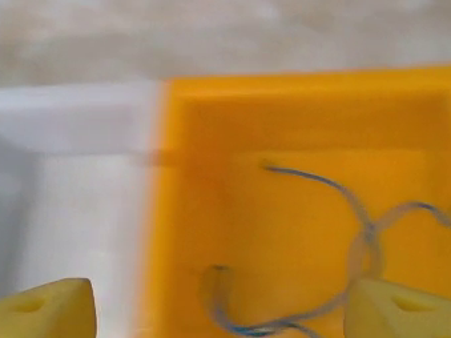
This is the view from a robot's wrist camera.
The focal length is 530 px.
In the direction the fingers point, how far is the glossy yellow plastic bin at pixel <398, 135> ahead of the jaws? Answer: Approximately 0.137 m.
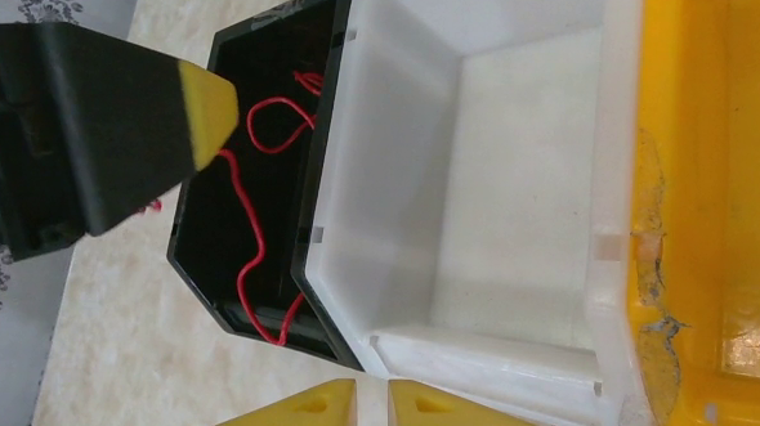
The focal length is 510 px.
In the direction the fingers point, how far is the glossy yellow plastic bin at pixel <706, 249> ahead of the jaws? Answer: Approximately 0.065 m.
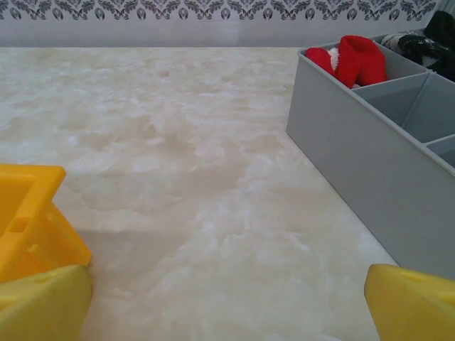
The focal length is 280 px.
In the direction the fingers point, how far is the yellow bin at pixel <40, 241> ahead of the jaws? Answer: Approximately 0.030 m.
